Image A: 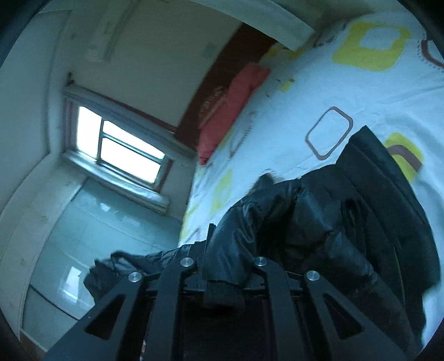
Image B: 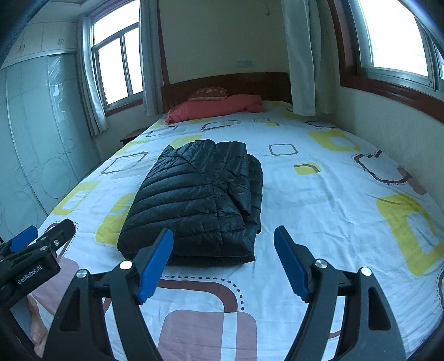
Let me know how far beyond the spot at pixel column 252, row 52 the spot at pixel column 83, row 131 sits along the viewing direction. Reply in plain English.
My estimate is 0.9 feet.
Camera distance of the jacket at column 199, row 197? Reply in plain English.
0.9 feet.
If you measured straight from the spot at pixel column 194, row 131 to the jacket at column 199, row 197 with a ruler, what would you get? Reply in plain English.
Just about 2.7 feet.
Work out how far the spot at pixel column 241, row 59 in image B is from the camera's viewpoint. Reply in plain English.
Looks like 4.9 feet.
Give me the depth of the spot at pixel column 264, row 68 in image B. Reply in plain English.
Its depth is about 5.0 feet.
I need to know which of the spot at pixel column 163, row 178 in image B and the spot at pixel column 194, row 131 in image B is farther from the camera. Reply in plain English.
The spot at pixel column 194, row 131 in image B is the more distant one.
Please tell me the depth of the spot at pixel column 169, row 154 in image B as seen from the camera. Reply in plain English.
I'd estimate 1.6 feet.
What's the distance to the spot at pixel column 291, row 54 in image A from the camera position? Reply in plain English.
I'd estimate 2.1 feet.
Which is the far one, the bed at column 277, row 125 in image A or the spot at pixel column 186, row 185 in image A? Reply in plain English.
The spot at pixel column 186, row 185 in image A is the farther one.
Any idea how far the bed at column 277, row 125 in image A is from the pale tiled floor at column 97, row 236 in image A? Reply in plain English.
They're about 7.6 feet apart.
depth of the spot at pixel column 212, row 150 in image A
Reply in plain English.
I'd say 4.1 feet.
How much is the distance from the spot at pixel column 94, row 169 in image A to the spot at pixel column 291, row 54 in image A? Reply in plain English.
The distance is about 8.8 feet.
